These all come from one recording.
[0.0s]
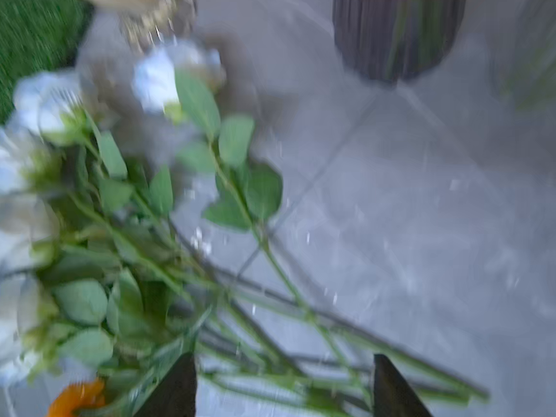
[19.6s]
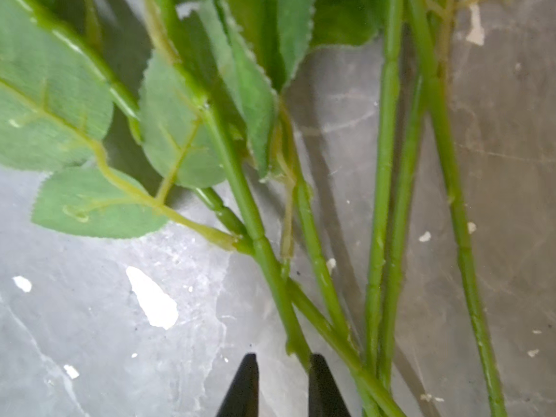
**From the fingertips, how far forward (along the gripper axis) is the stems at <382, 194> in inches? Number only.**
1.6

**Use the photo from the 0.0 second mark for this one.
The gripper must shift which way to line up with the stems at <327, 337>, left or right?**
right

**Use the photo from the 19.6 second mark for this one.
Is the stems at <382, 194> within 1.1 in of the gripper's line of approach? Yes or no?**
No

